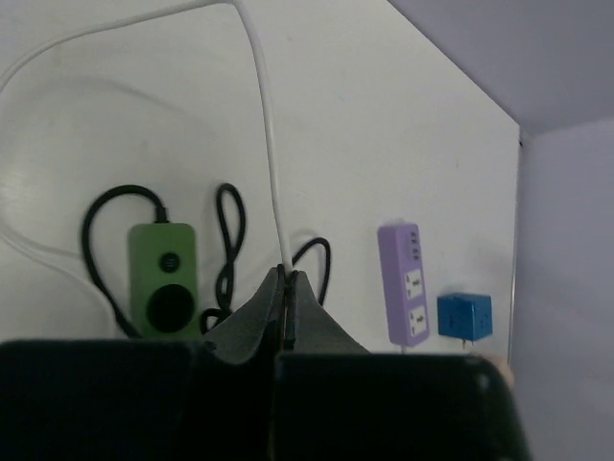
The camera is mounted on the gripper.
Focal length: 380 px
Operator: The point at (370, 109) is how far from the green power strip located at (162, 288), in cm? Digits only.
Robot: 34.9
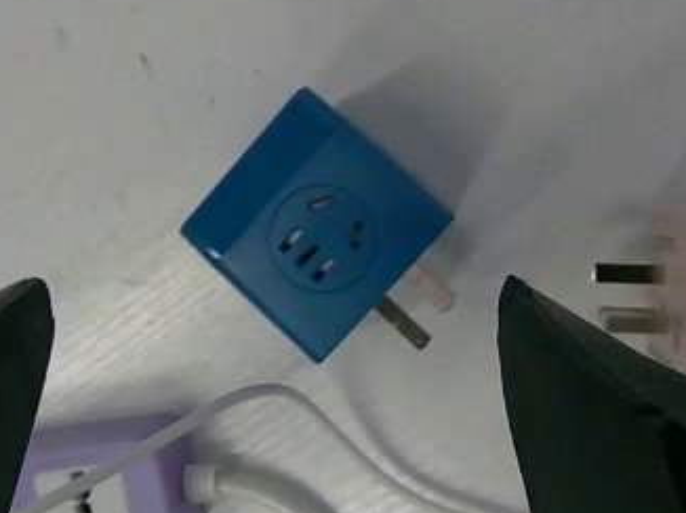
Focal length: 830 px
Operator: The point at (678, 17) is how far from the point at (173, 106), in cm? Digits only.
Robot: 17.8
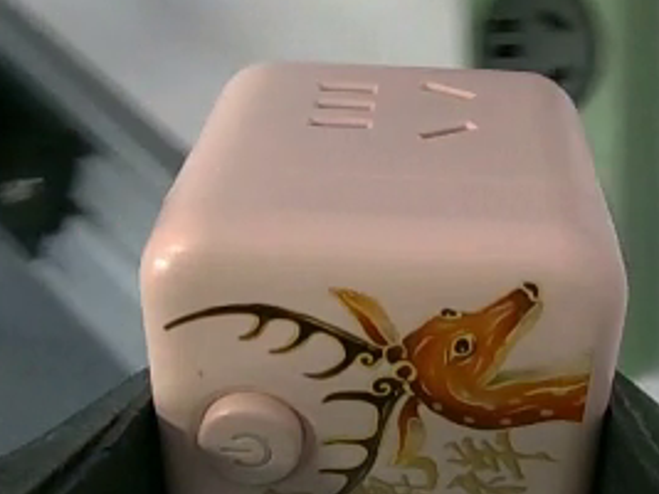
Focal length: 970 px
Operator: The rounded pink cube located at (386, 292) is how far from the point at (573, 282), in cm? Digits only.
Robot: 2.1
